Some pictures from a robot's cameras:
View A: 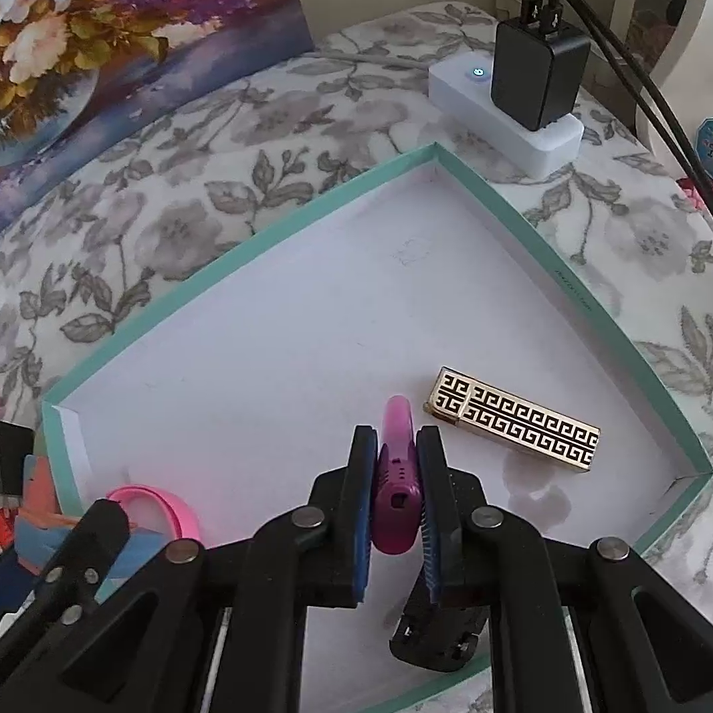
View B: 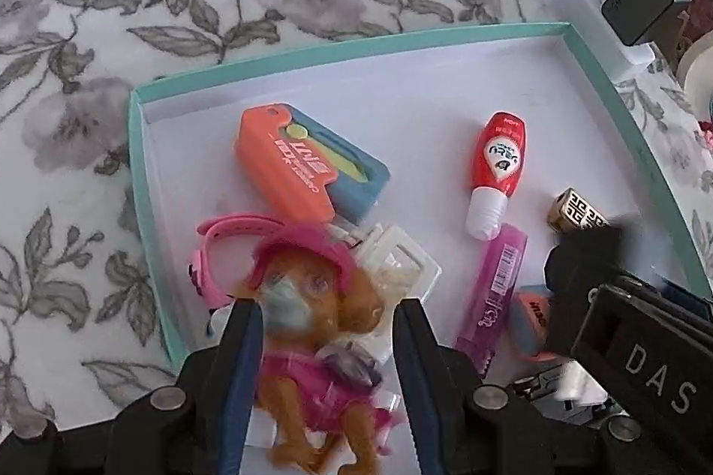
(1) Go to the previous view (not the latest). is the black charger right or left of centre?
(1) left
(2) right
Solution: (2)
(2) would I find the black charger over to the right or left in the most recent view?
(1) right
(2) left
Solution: (1)
